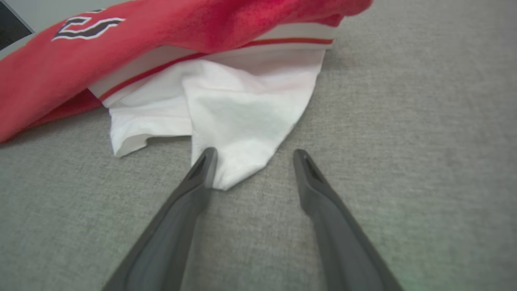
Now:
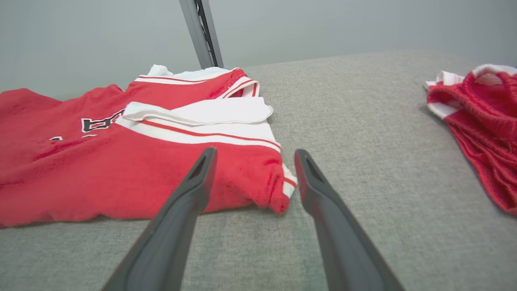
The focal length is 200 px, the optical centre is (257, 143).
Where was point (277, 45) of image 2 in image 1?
out of view
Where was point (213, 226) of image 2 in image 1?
[380, 142]
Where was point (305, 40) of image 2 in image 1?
out of view
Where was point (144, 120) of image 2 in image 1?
moved
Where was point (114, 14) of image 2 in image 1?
out of view
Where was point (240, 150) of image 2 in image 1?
moved
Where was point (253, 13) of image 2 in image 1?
out of view
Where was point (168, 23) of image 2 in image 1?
out of view
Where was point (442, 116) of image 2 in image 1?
out of view
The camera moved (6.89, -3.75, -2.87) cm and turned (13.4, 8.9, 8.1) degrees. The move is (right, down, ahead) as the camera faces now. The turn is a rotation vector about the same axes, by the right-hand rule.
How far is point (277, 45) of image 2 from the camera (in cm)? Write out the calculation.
Same point in image 1: out of view, so can't triangulate
Estimated depth ≈ 57.2 cm
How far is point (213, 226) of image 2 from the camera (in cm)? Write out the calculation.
Same point in image 1: (380, 142)
Lens distortion: small
Corrected for the turn = (380, 142) rotated by (-13.4, -8.9, -8.1) degrees = (344, 173)
Parallax in x = 344 - 213 = 131 px
Pixels from centre = 344 - 257 = 87 px
Depth = (focal length × move right - pixels from centre × move ahead) / parallax = (200 × 6.89 - 87 × (-2.87)) / 131 = (1378 - (-249.69)) / 131 = 1627.69 / 131 = 12.4 cm
